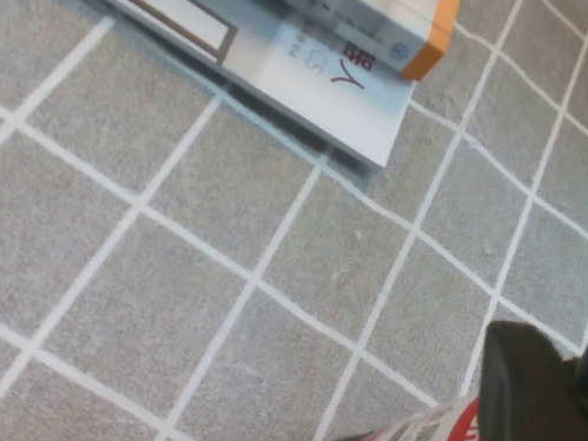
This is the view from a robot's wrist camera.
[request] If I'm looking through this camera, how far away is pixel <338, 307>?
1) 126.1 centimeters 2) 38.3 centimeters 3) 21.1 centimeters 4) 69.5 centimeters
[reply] 3) 21.1 centimeters
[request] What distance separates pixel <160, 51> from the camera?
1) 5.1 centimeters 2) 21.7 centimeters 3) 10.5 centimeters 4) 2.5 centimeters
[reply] 2) 21.7 centimeters
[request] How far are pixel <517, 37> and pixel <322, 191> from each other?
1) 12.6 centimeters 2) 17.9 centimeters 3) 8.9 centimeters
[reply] 1) 12.6 centimeters
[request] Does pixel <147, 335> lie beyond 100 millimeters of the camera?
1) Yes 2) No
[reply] 1) Yes
